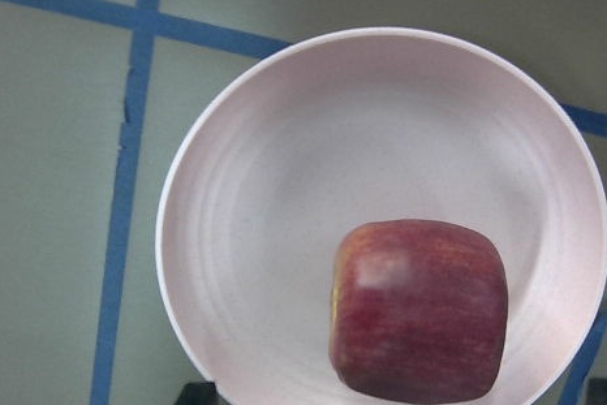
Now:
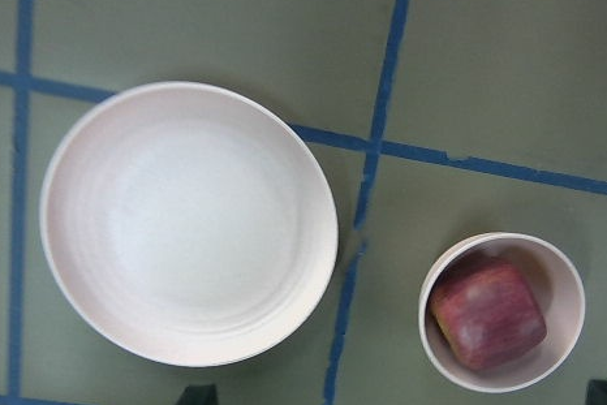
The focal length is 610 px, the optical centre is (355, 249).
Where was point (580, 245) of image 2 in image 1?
out of view
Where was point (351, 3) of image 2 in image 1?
out of view
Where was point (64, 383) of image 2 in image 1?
out of view
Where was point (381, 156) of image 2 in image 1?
out of view
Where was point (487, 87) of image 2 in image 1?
out of view
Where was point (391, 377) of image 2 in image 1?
out of view
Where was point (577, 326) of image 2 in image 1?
out of view
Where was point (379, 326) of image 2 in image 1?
out of view
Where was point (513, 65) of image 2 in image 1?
out of view
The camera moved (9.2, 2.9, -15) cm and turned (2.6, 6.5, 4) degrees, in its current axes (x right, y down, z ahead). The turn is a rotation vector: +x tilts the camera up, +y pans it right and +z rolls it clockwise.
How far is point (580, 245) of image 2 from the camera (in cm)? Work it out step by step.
Match in image 1: out of view, so can't triangulate
Depth ≈ 47.7 cm
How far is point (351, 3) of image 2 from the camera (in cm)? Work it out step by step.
Match in image 1: out of view, so can't triangulate
Depth ≈ 41.0 cm
